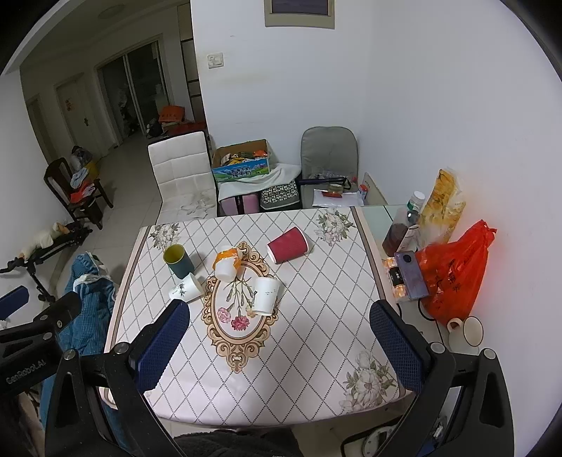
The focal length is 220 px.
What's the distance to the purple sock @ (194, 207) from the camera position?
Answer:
Not visible
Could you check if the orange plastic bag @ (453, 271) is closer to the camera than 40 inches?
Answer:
Yes
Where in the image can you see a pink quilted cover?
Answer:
Pink quilted cover not visible
